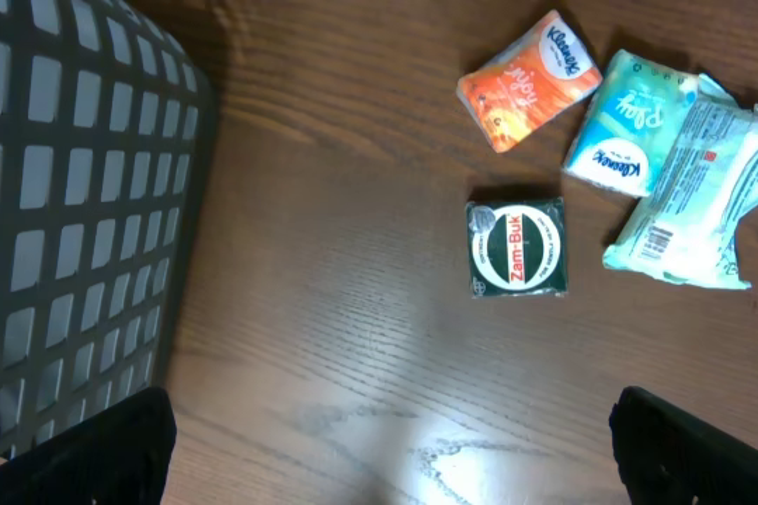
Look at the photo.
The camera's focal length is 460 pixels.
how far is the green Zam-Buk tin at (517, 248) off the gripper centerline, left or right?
Right: 8.3 cm
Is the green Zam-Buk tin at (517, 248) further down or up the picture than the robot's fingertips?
Up
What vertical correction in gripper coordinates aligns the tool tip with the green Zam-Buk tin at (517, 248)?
Down: 5.5 cm
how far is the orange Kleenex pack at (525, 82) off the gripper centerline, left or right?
Right: 8.1 cm
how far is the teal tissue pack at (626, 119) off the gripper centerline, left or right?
Right: 14.1 cm
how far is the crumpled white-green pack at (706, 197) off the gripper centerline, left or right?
Right: 18.2 cm
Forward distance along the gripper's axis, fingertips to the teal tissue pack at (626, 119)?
Approximately 20.4 cm
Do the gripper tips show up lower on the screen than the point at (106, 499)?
No
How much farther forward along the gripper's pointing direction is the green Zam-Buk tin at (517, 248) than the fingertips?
Approximately 19.5 cm
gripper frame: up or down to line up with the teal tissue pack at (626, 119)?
Up
